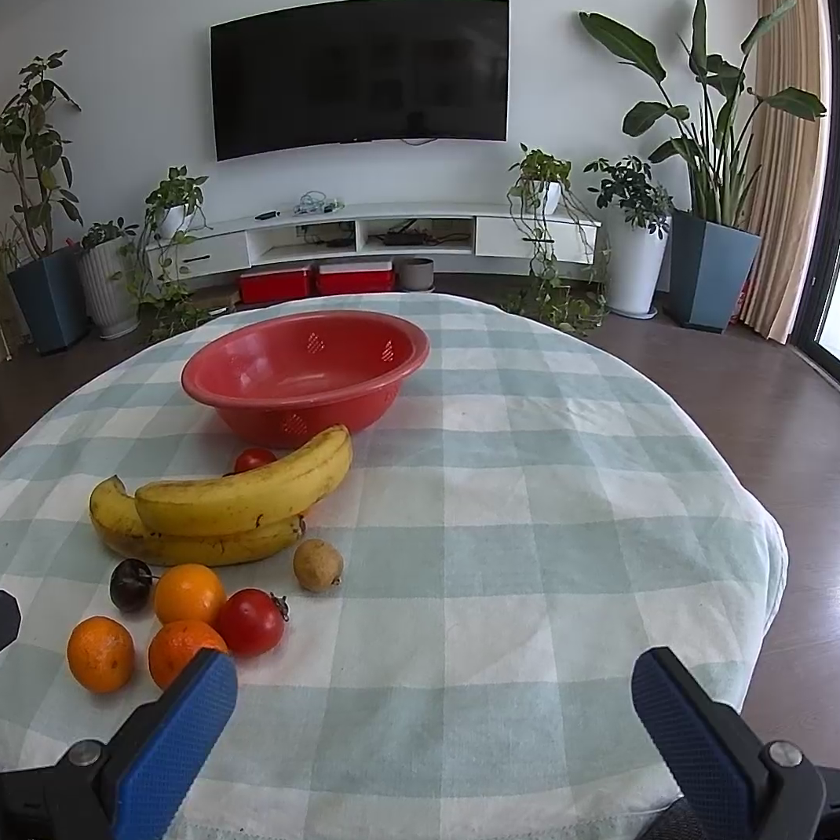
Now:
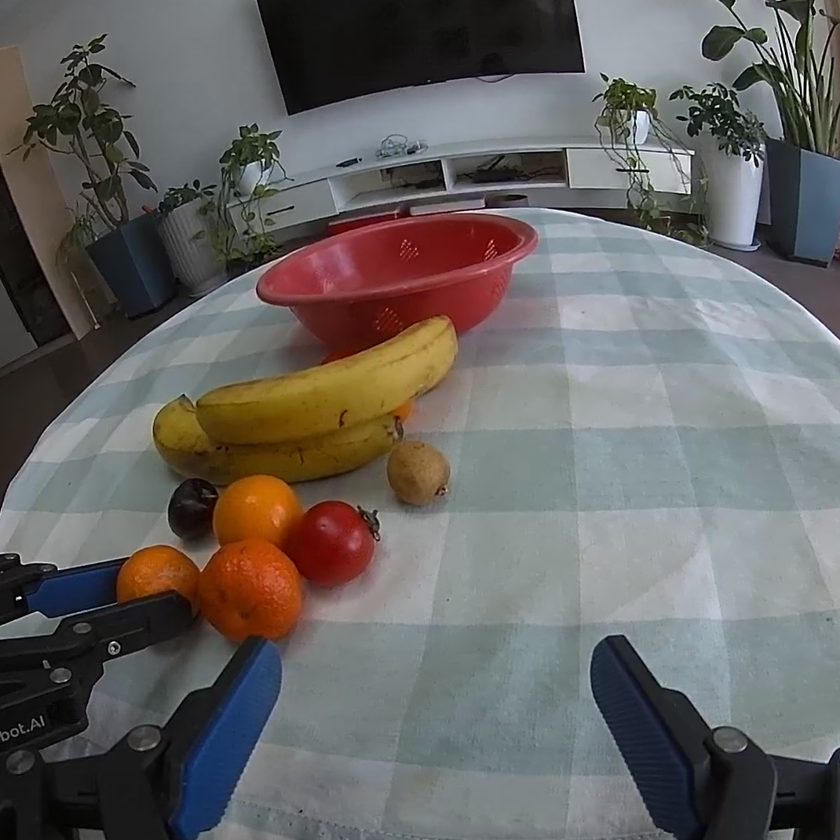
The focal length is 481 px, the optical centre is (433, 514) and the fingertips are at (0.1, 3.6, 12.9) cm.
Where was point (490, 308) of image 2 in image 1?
[382, 411]
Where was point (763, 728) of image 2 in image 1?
[594, 763]
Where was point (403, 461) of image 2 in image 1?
[306, 557]
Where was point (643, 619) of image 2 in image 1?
[493, 682]
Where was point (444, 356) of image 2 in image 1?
[341, 467]
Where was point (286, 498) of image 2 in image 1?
[213, 584]
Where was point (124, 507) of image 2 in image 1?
[64, 575]
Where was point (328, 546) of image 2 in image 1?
[249, 626]
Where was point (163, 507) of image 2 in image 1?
[103, 581]
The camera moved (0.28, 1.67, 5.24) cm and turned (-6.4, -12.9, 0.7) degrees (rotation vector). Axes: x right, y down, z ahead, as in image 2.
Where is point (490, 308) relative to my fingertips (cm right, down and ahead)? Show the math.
Match in image 1: (382, 411)
Lens distortion: too large to triangulate
Estimated depth ≈ 27.9 cm
Right of the camera ≈ 3.5 cm
Down from the camera ≈ -12.8 cm
From the fingertips = (right, down, depth) - fingertips = (3.5, -12.8, 27.9) - (0.1, 3.6, 12.9) = (3.4, -16.4, 15.0) cm
Is that point where the fingertips would close? no
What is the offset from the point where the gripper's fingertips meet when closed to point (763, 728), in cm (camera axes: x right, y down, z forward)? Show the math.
Match in image 1: (594, 763)
Lens distortion: too large to triangulate
Estimated depth ≈ 11.3 cm
Right of the camera ≈ 10.3 cm
Down from the camera ≈ 6.7 cm
From the fingertips = (right, down, depth) - fingertips = (10.3, 6.7, 11.3) - (0.1, 3.6, 12.9) = (10.2, 3.1, -1.6) cm
Is that point where the fingertips would close? no
